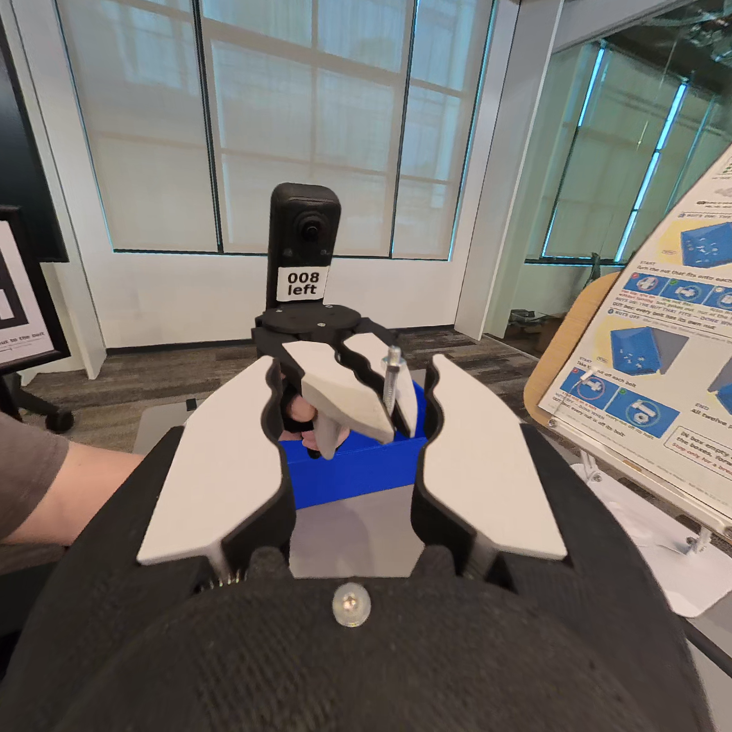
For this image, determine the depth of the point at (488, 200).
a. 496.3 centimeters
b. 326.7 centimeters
b.
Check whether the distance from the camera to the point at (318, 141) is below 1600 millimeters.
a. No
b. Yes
a.
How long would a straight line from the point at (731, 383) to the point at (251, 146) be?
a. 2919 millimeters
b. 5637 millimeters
a.
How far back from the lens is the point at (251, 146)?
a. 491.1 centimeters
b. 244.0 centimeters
b.
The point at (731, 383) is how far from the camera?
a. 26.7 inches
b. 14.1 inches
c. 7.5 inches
b.
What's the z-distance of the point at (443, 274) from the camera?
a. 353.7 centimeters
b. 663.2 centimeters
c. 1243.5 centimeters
a.
